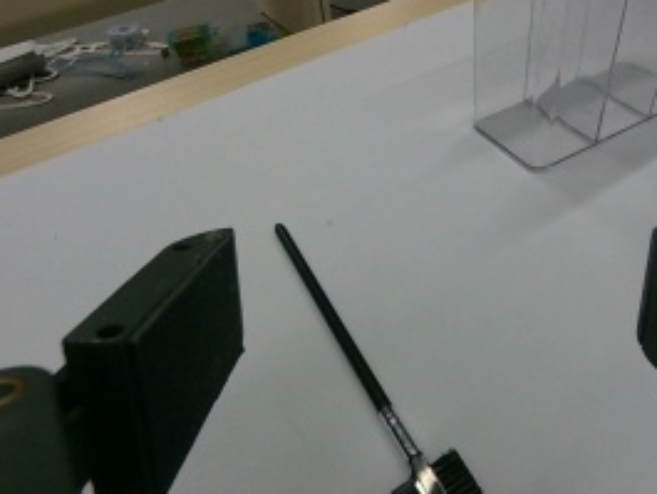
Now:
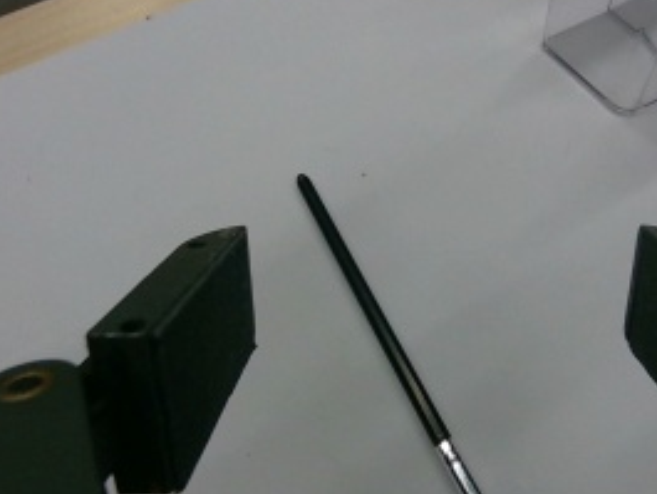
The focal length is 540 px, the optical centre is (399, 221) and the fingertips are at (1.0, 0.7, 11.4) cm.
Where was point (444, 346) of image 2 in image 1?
[391, 340]
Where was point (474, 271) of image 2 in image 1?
[418, 287]
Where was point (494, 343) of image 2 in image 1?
[432, 337]
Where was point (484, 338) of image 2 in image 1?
[424, 333]
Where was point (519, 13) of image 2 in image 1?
[455, 105]
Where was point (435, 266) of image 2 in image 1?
[386, 285]
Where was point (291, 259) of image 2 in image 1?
[270, 286]
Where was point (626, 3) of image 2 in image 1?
[535, 94]
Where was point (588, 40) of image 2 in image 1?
[509, 121]
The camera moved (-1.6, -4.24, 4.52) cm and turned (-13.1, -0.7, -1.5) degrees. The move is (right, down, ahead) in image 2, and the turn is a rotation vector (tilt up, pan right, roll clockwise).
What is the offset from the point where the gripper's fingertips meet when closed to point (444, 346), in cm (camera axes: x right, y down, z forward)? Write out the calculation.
Match in image 1: (391, 340)
Lens distortion: small
Without the rotation = (391, 340) rotated by (13.1, 0.7, 1.5) degrees = (396, 215)
Parallax in y = 215 − 346 = -131 px
Pixels from centre = 215 − 221 = -6 px
Depth = (focal length × move down − pixels from centre × move ahead) / parallax = (540 × (-4.24) − (-6) × 4.52) / (-131) = (-2289.6 − (-27.12)) / (-131) = -2262.48 / (-131) = 17.3 cm
Right of the camera = (x − centre x) × depth / focal length = (444 − 399) × 17.3 / 540 = 1.4 cm
Down from the camera = (y − centre y) × depth / focal length = (346 − 221) × 17.3 / 540 = 4.0 cm
Offset = (right, down, depth) − fingertips = (1.4, 4.0, 17.3) − (1.0, 0.7, 11.4) = (0.4, 3.3, 5.9) cm
Would the fingertips close on that exact spot? no
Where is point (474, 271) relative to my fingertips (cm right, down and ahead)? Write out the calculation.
Match in image 1: (418, 287)
Lens distortion: small
Without the rotation = (418, 287) rotated by (13.1, 0.7, 1.5) degrees = (424, 164)
Parallax in y = 164 − 271 = -107 px
Pixels from centre = 164 − 221 = -57 px
Depth = (focal length × move down − pixels from centre × move ahead) / parallax = (540 × (-4.24) − (-57) × 4.52) / (-107) = (-2289.6 − (-257.64)) / (-107) = -2031.96 / (-107) = 19.0 cm
Right of the camera = (x − centre x) × depth / focal length = (474 − 399) × 19.0 / 540 = 2.6 cm
Down from the camera = (y − centre y) × depth / focal length = (271 − 221) × 19.0 / 540 = 1.8 cm
Offset = (right, down, depth) − fingertips = (2.6, 1.8, 19.0) − (1.0, 0.7, 11.4) = (1.6, 1.1, 7.6) cm
Would the fingertips close on that exact spot? no
